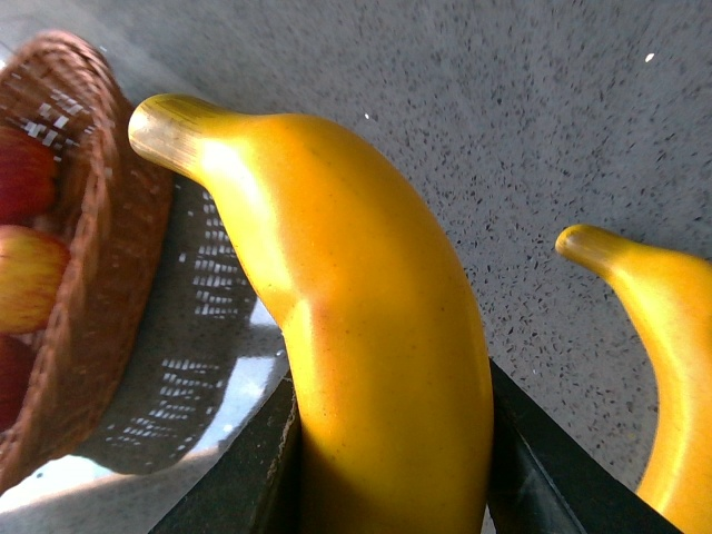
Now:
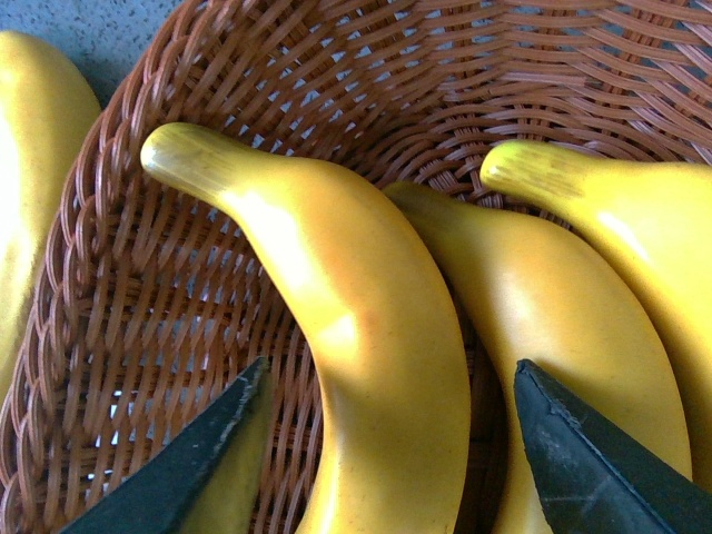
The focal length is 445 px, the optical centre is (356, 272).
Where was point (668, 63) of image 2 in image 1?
out of view
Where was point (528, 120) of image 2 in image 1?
out of view
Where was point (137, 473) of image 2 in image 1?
on the gripper
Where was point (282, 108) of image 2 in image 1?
out of view
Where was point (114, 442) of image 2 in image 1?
out of view
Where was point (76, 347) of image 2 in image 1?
out of view
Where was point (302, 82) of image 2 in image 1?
out of view
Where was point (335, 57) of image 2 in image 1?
out of view
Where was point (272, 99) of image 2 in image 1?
out of view
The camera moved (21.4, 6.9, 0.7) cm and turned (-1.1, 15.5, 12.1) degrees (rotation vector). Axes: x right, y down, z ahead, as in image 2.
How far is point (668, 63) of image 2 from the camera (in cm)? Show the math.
Match in image 1: out of view, so can't triangulate
Depth ≈ 11.8 cm
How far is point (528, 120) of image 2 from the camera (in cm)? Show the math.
Match in image 1: out of view, so can't triangulate
Depth ≈ 14.3 cm
